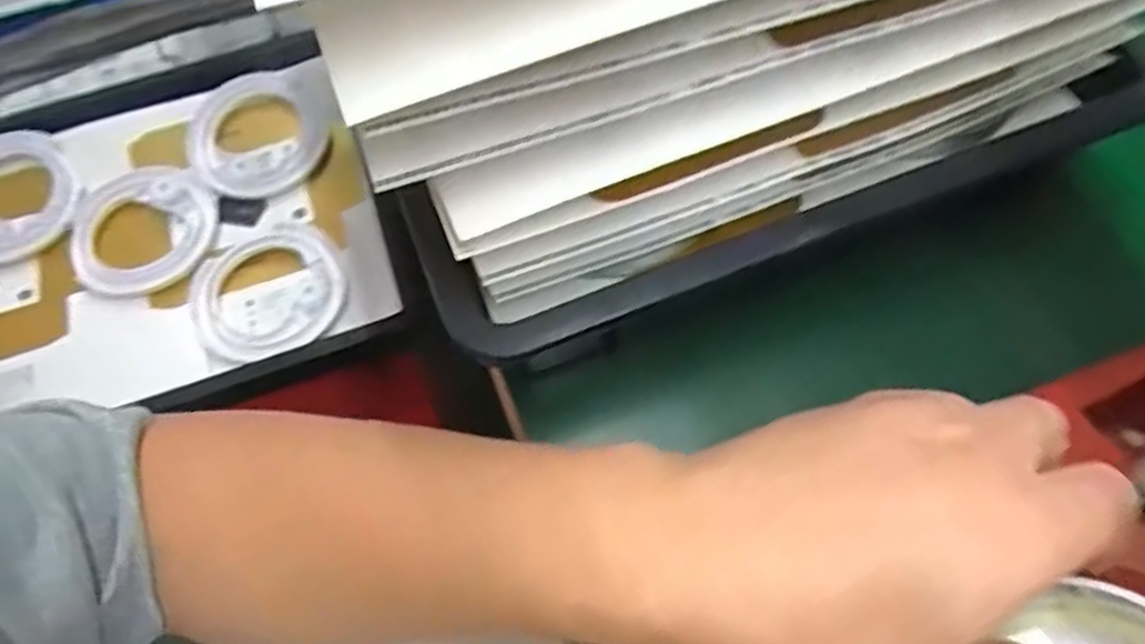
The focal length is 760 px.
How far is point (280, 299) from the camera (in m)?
0.655
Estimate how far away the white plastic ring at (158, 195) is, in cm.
68.9
